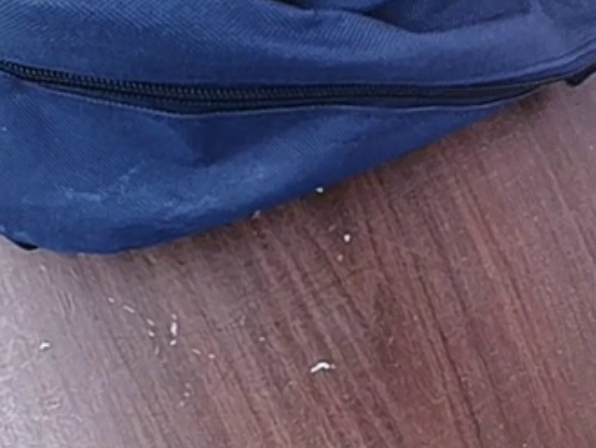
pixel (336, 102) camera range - 6.1 inches.
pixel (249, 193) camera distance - 7.0 inches.
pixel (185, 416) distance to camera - 8.4 inches.
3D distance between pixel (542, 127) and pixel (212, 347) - 6.5 inches.
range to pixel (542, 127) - 9.8 inches.
